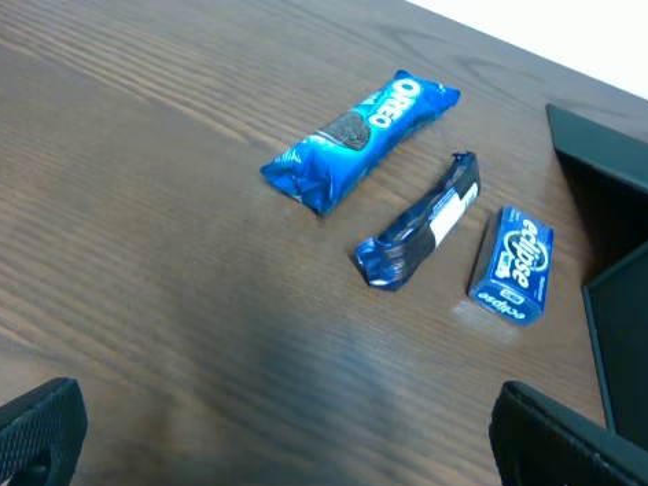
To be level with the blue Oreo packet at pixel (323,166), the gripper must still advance 7.2 inches.
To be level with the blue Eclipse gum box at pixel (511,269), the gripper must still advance 6.5 inches.
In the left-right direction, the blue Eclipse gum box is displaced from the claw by 5.4 inches right.
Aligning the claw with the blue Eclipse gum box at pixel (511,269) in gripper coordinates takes 5.4 inches right and 2.3 inches down.
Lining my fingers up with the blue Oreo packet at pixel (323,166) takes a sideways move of 0.9 inches right.
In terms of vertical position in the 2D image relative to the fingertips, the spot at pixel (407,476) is further down.
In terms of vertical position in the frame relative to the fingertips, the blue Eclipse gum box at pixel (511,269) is further up.
